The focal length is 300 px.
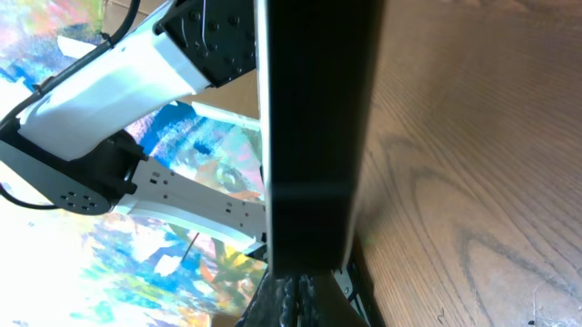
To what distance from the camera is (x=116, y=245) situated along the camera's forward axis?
1.206 meters

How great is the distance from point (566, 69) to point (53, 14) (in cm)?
104.8

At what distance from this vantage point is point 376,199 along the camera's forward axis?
1.523ft

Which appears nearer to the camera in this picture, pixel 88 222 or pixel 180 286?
pixel 88 222

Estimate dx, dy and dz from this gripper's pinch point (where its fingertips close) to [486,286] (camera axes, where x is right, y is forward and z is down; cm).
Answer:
(18.4, 17.6, 8.1)

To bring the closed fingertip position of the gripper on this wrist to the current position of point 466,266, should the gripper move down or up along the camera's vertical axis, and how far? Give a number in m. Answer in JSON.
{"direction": "down", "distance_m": 0.071}

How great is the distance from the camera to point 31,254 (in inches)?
46.18

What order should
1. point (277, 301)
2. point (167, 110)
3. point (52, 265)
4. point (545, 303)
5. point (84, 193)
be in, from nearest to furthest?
point (277, 301) → point (545, 303) → point (84, 193) → point (167, 110) → point (52, 265)

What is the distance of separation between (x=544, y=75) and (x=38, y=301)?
1858 mm

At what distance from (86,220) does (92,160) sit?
39.36 inches

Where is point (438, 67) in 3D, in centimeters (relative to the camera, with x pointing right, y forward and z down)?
(20.8, 40.5, -13.0)

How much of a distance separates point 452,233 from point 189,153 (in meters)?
0.883

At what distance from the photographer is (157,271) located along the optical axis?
1.314 metres

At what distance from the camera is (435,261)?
0.332 metres

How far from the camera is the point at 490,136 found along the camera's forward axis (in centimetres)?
30.6

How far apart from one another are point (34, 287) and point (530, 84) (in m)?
1.774

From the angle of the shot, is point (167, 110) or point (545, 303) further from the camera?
point (167, 110)

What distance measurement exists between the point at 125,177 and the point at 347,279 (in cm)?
33.4

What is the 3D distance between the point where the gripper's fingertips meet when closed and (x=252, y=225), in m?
0.341

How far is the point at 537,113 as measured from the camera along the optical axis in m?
0.267

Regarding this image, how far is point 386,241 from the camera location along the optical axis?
418mm

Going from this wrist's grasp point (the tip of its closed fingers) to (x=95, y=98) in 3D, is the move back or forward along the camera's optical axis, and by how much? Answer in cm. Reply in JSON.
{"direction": "forward", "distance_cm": 16.4}

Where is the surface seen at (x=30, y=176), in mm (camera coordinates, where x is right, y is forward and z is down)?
(-262, 297, 15)

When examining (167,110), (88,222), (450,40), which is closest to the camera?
(450,40)

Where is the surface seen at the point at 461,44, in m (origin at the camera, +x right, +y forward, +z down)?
(0.223, 0.376, -0.151)

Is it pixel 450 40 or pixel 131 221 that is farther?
pixel 131 221

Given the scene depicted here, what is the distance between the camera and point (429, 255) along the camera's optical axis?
34.1cm
